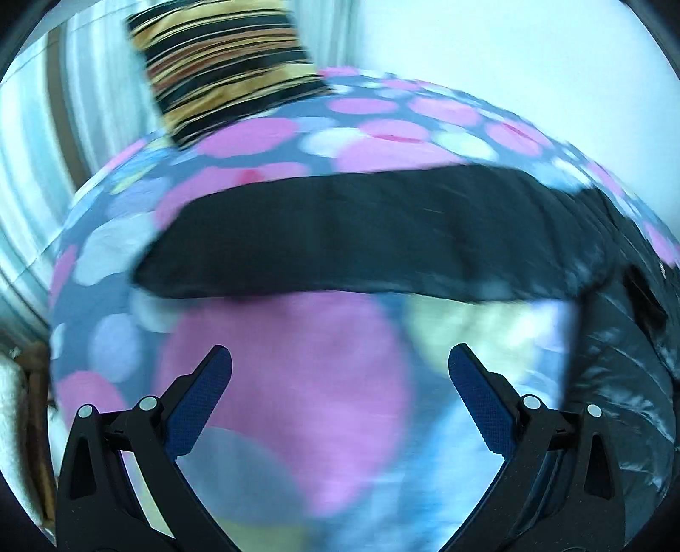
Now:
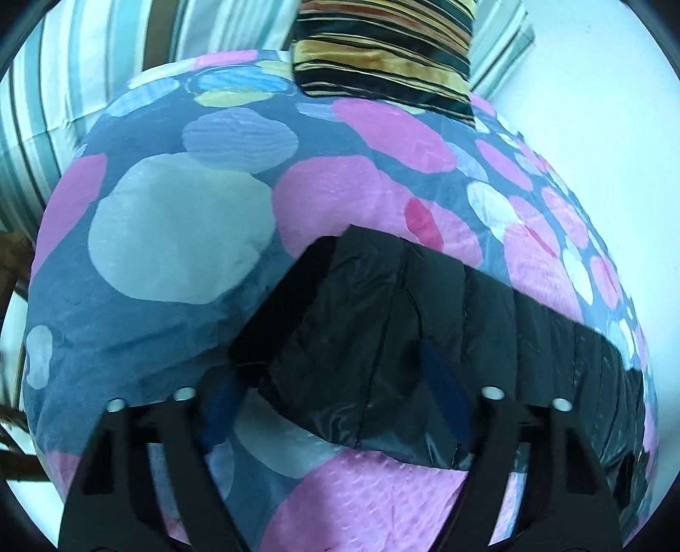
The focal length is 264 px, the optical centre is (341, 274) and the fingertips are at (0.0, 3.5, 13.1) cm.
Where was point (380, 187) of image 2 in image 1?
[219, 178]
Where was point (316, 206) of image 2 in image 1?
[177, 207]
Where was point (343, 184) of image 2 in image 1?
[193, 188]
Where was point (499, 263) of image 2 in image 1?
[320, 169]
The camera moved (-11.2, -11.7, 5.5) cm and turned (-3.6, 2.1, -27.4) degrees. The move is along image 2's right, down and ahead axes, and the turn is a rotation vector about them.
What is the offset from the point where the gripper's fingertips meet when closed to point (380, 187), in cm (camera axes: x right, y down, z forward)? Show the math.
In image 1: (219, 178)
Lens distortion: too large to triangulate
Depth ≈ 20.4 cm
Right of the camera ≈ 3.2 cm
Down from the camera ≈ -7.0 cm
Offset = (right, down, depth) - fingertips = (3.2, -7.0, 20.4) - (0.0, 3.5, 13.1) = (3.2, -10.5, 7.3) cm
Would the fingertips close on that exact spot? no
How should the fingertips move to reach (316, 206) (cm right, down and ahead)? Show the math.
In image 1: (177, 207)
Lens distortion: too large to triangulate
Depth ≈ 16.9 cm
Right of the camera = (x - centre x) * depth / focal length = (316 - 341) * 16.9 / 264 = -1.6 cm
Down from the camera = (y - centre y) * depth / focal length = (206 - 274) * 16.9 / 264 = -4.4 cm
Offset = (right, down, depth) - fingertips = (-1.6, -4.4, 16.9) - (0.0, 3.5, 13.1) = (-1.6, -7.9, 3.8) cm
Would the fingertips close on that exact spot? no
